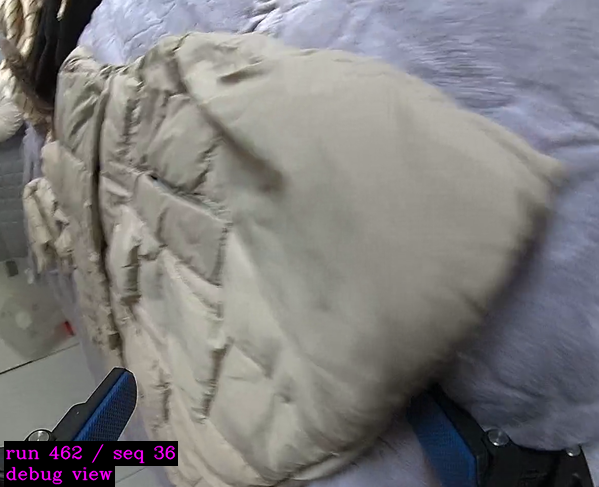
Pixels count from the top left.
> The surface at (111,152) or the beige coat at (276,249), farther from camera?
The surface at (111,152).
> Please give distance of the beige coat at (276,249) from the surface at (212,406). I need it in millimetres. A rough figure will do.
137 millimetres.
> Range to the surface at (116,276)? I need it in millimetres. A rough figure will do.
255 millimetres.
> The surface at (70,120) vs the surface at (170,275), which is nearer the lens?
The surface at (170,275).
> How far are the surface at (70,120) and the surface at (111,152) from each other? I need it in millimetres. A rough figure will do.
97 millimetres.
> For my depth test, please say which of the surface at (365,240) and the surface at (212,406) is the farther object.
The surface at (212,406).
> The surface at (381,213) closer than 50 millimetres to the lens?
No.
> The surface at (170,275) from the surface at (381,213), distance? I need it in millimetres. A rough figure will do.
150 millimetres.
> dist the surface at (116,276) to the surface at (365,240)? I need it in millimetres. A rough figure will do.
259 millimetres.
